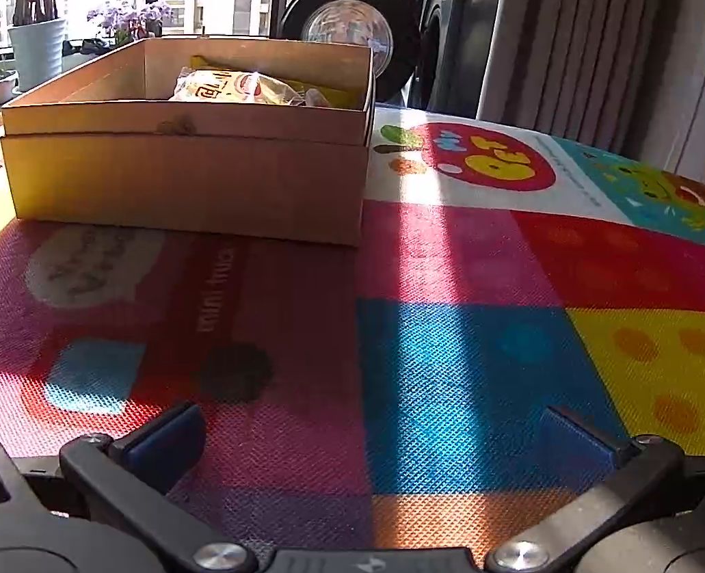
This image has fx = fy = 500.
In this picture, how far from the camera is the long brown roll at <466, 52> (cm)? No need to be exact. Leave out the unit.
not in this picture

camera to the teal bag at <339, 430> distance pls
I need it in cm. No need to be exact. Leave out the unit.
not in this picture

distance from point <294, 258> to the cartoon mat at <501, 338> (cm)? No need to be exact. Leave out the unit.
10

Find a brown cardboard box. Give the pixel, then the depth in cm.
<186, 174>, 23 cm

